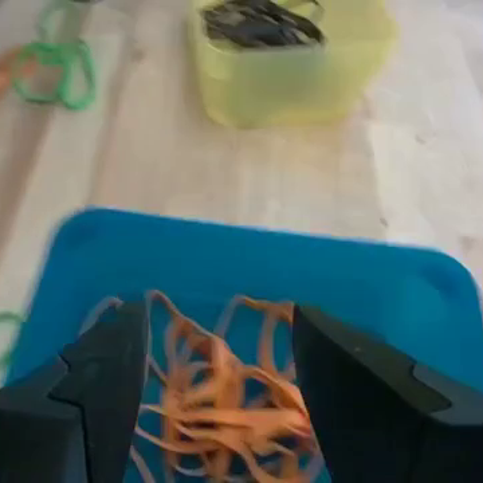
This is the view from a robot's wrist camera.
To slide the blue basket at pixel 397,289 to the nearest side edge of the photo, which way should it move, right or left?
Right
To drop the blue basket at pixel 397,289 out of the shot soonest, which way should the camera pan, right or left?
Left
